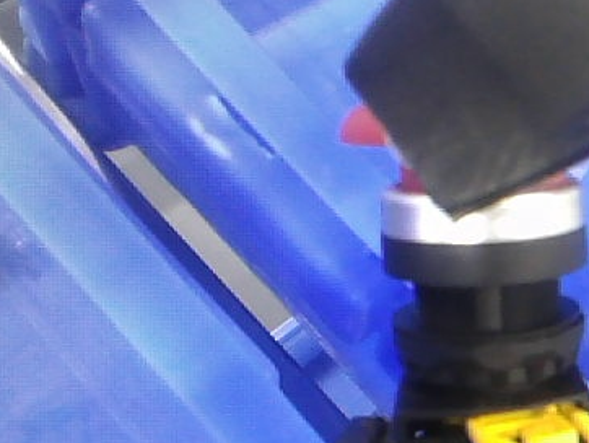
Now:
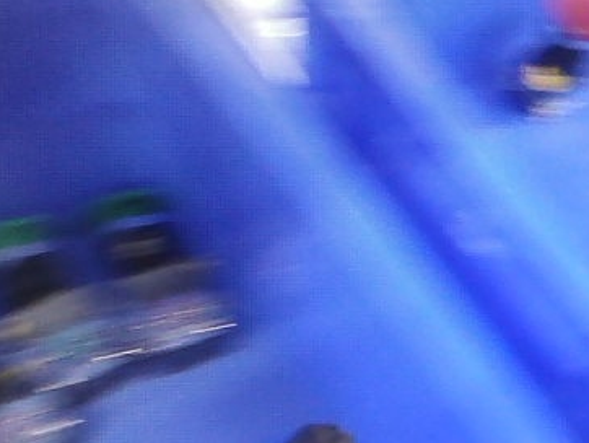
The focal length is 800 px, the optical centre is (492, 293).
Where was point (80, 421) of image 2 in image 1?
out of view
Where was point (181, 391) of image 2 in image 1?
out of view
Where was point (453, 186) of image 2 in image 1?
[162, 59]
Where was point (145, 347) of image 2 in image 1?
out of view
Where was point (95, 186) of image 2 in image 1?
out of view
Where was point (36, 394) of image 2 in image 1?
out of view
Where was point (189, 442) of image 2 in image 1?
out of view
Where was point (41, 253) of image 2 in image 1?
out of view
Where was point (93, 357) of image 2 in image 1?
out of view
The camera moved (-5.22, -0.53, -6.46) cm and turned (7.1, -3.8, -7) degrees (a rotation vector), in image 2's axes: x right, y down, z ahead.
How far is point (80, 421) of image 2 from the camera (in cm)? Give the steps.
In image 1: out of view, so can't triangulate
Depth ≈ 36.4 cm
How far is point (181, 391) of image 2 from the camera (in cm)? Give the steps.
In image 1: out of view, so can't triangulate
Depth ≈ 38.2 cm
